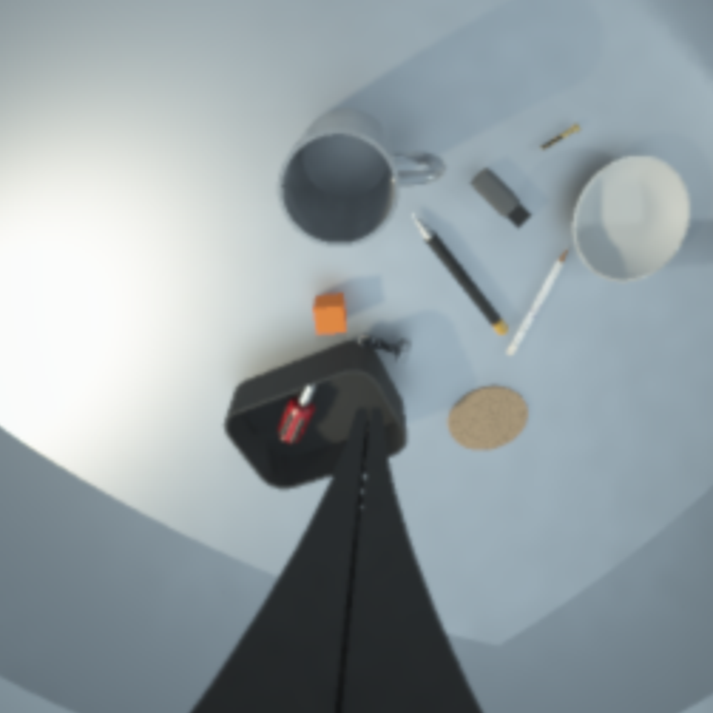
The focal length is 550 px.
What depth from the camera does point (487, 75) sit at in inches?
15.32

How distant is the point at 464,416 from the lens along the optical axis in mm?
569

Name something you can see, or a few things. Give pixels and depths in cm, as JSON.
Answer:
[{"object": "marker", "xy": [461, 276], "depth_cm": 47.4}, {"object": "pencil", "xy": [538, 302], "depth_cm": 49.2}, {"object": "bowl", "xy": [632, 220], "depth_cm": 44.8}, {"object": "plug", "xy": [501, 197], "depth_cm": 43.1}, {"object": "block", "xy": [330, 313], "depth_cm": 48.0}, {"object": "bin", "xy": [325, 421], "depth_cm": 57.6}]

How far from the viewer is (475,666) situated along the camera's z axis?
2.409 metres

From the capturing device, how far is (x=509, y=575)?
0.740 metres

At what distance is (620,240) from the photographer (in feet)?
1.507

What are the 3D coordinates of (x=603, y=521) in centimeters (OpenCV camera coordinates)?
(33.1, 23.9, 68.2)

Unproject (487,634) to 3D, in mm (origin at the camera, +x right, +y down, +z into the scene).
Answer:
(206, 485, 840)

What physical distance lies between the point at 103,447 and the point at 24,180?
322mm

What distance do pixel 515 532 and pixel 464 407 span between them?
0.240m

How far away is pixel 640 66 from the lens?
37.5 centimetres

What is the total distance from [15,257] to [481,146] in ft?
1.548

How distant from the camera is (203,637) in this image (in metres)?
2.268

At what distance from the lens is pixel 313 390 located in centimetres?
53.5
